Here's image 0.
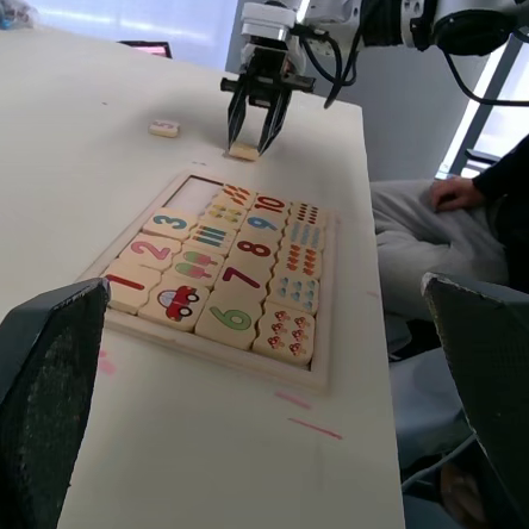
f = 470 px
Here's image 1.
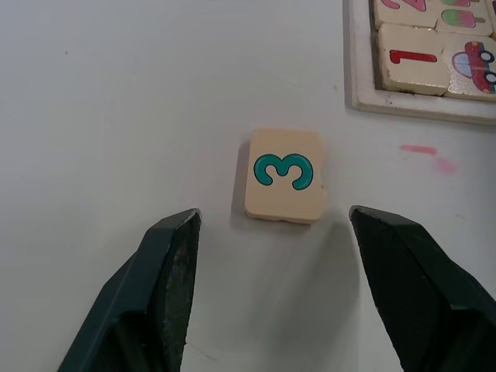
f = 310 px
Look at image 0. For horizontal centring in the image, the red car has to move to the right.
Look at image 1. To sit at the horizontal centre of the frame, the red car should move left.
